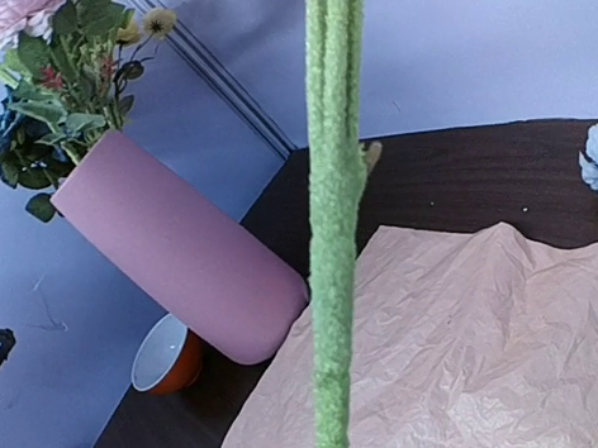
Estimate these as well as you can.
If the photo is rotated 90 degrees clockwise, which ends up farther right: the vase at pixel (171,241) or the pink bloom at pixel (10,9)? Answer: the pink bloom
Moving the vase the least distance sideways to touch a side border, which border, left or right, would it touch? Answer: left
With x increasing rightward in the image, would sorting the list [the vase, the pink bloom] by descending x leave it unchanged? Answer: yes
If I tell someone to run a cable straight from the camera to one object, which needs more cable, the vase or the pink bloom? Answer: the vase
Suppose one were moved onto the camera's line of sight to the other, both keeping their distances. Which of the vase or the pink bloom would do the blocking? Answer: the pink bloom
